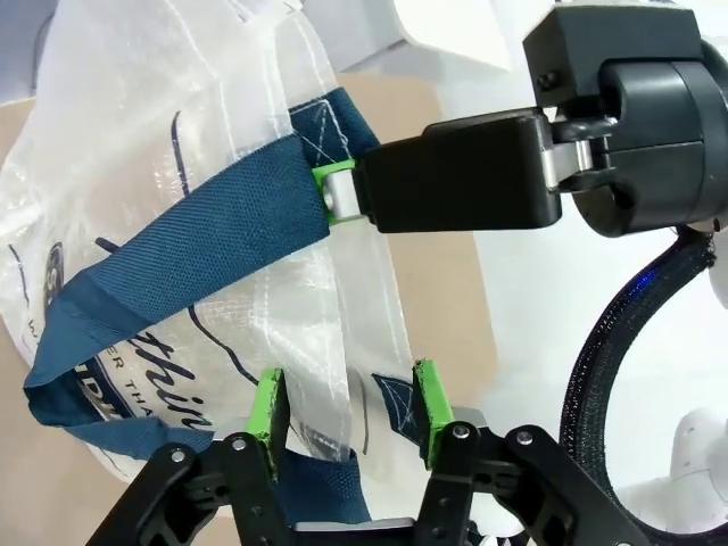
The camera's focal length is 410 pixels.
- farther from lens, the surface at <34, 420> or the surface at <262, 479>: surface at <34, 420>
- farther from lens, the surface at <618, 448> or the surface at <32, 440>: surface at <618, 448>
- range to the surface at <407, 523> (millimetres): 80
